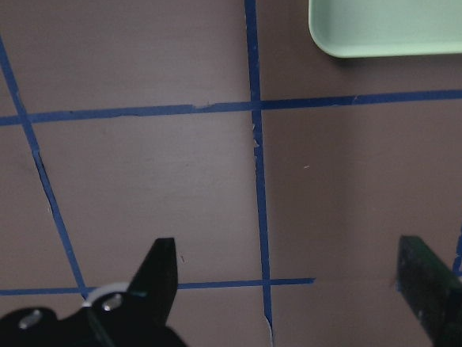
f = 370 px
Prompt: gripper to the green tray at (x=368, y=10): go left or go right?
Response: right

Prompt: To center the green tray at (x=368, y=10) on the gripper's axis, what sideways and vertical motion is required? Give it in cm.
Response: 8.3 cm to the right; 13.1 cm up

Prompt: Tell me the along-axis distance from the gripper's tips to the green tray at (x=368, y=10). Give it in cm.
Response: ~21.1 cm

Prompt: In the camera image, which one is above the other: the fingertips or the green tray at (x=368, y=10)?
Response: the green tray at (x=368, y=10)

